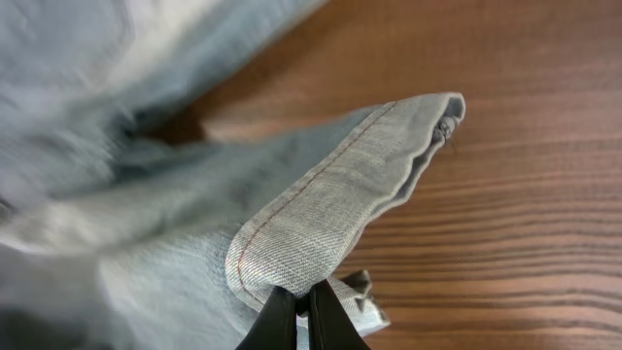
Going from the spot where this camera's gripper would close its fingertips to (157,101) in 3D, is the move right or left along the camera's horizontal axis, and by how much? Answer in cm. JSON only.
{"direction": "left", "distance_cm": 13.4}

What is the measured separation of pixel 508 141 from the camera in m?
0.232

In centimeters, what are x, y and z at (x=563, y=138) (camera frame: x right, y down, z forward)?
(18.4, -2.6, 22.5)

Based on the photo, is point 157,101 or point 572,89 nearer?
point 572,89

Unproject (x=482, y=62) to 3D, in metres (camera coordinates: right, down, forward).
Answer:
(0.129, -0.082, 0.231)

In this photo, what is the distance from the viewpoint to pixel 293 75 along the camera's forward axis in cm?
26.0

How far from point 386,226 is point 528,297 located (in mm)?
119

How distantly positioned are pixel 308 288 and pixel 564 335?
264mm

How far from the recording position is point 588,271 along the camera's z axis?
0.230m

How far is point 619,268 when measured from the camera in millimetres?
226

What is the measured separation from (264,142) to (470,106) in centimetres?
16.4

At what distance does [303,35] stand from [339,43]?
0.030 meters

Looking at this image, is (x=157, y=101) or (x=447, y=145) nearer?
(x=447, y=145)

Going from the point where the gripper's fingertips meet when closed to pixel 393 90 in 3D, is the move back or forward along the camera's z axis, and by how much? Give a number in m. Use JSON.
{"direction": "forward", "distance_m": 0.151}

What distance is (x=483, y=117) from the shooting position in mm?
234

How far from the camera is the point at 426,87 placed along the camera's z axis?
0.789 feet

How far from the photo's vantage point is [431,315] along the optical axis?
25.7 cm

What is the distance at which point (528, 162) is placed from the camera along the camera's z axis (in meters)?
0.231

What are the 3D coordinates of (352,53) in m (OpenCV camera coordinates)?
(0.035, -0.095, 0.249)

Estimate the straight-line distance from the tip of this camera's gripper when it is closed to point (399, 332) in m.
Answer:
0.210

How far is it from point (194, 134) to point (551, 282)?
313mm

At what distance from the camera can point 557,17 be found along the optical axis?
218mm

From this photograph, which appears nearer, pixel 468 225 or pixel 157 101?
pixel 468 225

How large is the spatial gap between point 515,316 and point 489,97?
17.0 centimetres

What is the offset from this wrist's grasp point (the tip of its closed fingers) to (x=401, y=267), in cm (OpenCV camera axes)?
(7.7, 4.2, 16.3)
